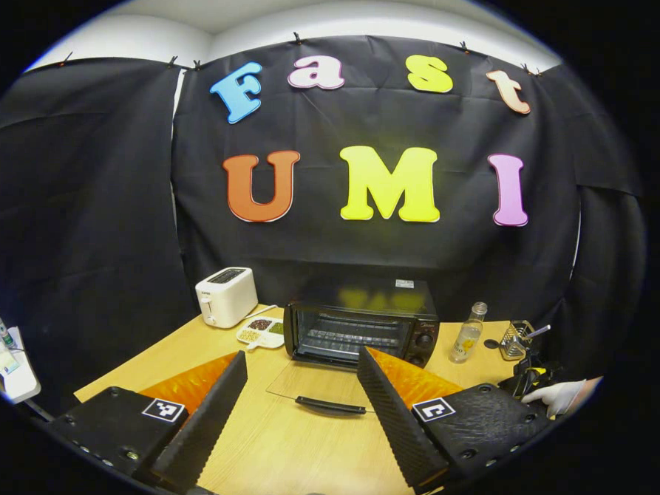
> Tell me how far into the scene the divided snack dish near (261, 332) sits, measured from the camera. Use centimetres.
~62.1cm.
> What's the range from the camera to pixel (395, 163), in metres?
~0.758m.
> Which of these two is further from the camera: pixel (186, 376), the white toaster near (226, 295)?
The white toaster near (226, 295).
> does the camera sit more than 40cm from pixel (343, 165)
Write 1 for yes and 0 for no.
1
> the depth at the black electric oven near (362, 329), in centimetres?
~59.9cm.
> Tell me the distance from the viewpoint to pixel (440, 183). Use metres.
~0.734m.
